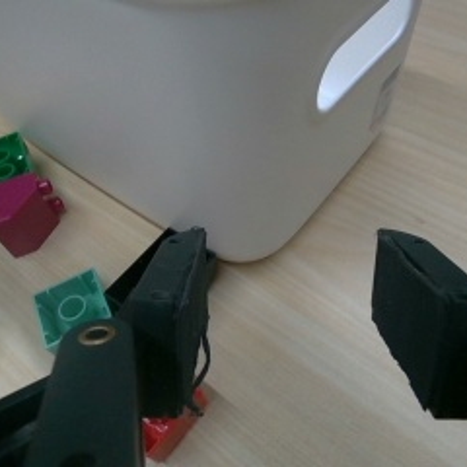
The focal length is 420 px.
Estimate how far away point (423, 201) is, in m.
0.25
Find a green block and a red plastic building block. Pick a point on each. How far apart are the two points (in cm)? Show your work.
Green block: pixel (0, 160), depth ≈ 27.2 cm
Red plastic building block: pixel (24, 209), depth ≈ 23.1 cm
Difference across the image ≈ 5.1 cm
Depth difference = 27.2 - 23.1 = 4.1 cm
Total distance = √(difference across the image² + depth difference²) = √(5.1² + 4.1²) = 6.5 cm
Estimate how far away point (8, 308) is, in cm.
22.6
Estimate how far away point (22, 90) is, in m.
0.22
